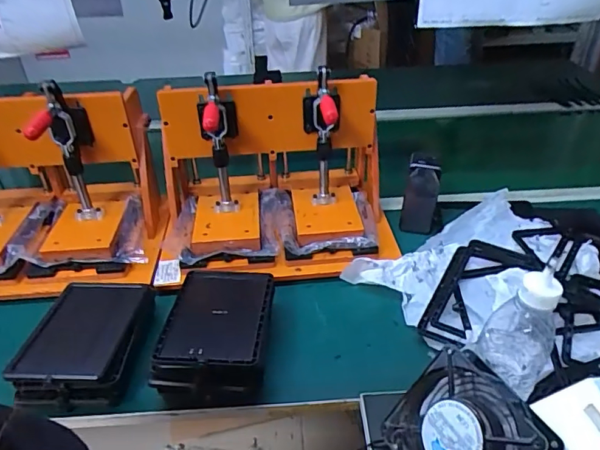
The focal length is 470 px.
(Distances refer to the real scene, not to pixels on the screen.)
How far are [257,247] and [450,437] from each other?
1.273 ft

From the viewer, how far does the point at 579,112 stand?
1.310 meters

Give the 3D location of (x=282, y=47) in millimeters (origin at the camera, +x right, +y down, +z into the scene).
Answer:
(-97, -1013, 2698)

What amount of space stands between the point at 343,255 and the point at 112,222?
0.384 metres

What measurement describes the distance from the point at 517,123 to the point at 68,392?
128.6 cm

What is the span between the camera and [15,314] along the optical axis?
0.691 meters

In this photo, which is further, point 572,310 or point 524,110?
point 524,110

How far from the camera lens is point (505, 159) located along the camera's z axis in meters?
1.440

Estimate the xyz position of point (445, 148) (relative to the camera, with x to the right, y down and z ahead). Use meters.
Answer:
(0.433, -0.229, 1.407)

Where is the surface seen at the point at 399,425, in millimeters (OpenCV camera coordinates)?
(99, 200, 470)

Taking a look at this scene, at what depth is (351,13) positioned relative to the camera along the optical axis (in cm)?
259.1

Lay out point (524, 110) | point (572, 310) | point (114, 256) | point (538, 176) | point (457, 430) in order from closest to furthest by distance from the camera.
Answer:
point (457, 430), point (572, 310), point (114, 256), point (524, 110), point (538, 176)

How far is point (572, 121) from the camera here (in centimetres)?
131.9

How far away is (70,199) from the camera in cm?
83.6

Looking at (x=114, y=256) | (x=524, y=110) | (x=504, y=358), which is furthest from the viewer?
(x=524, y=110)

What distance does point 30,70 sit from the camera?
2388 mm

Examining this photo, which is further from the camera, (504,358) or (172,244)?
(172,244)

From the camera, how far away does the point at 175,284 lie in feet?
2.294

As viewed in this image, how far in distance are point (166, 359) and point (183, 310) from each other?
8.2 centimetres

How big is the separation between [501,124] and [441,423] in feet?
3.653

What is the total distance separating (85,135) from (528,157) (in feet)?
4.106

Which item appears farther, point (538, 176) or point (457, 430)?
point (538, 176)

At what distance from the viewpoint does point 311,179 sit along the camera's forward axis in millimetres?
862
